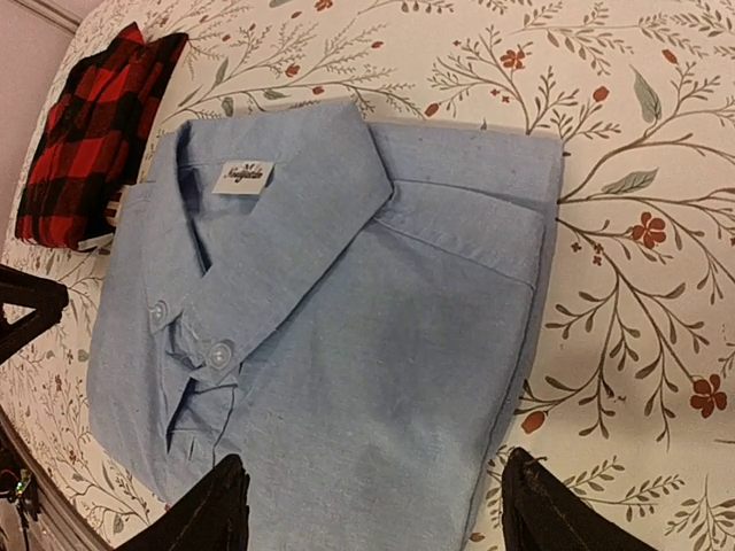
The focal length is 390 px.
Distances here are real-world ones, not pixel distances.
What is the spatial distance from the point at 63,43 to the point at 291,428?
0.848m

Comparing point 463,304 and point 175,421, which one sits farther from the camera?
point 175,421

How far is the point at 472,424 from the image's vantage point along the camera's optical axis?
5.40 inches

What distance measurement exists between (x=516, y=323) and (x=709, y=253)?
3.77 inches

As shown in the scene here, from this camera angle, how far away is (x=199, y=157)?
20.4cm

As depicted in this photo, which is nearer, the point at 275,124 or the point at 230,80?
the point at 275,124

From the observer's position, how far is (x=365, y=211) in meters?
0.160

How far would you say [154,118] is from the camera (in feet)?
0.931

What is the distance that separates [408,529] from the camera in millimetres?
140

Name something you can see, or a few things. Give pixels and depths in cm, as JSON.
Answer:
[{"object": "plaid shirt", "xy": [92, 138], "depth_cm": 27.6}, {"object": "blue cloth", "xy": [345, 299], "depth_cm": 15.8}]

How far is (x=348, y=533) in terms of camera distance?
5.69 inches

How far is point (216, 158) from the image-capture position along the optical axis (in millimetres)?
197

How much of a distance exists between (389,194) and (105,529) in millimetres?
385

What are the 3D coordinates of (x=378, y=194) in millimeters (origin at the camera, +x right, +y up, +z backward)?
(4, 33, -161)

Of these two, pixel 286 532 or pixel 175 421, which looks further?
pixel 175 421

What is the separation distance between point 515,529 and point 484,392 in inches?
2.33

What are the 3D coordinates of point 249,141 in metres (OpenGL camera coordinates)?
(-0.062, 0.069, -0.190)

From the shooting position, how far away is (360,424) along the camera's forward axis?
0.151 m
